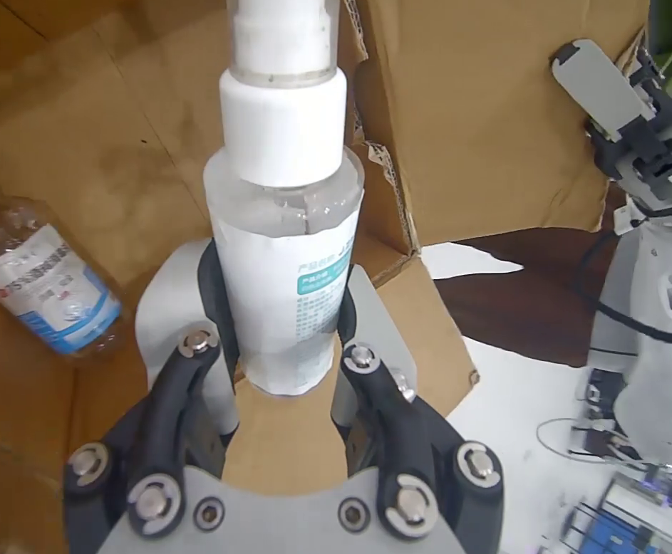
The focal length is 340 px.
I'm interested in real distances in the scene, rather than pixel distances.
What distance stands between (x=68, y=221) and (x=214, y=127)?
0.558 feet

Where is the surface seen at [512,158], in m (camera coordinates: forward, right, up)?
(0.212, 0.103, 0.070)

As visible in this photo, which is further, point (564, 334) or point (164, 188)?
point (564, 334)

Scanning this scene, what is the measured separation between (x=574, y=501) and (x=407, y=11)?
6.297 metres

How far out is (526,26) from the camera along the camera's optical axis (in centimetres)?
16.1

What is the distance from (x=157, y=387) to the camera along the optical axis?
0.246ft

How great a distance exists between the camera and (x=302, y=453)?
23.8 cm

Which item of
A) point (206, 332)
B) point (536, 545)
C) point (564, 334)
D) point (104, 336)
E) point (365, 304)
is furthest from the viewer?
point (536, 545)

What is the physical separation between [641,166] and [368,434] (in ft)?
0.680

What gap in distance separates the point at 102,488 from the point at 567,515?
20.860 feet

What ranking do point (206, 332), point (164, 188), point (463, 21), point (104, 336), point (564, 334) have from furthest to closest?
point (564, 334) > point (164, 188) > point (104, 336) > point (463, 21) > point (206, 332)

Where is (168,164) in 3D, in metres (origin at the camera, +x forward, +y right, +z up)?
(0.314, -0.165, 0.112)

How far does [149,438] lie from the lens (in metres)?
0.064

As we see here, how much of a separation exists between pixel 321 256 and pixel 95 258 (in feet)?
0.961

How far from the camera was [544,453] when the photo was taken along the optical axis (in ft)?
12.155

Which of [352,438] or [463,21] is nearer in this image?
[352,438]

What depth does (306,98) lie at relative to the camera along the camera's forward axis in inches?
2.53

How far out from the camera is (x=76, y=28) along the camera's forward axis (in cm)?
23.4

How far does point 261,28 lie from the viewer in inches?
2.29

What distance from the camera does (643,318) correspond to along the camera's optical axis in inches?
22.88

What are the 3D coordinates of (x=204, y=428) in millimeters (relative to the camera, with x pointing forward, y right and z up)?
(81, -33, -38)

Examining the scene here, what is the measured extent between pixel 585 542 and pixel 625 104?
6549 mm

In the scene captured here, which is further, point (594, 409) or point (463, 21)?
point (594, 409)
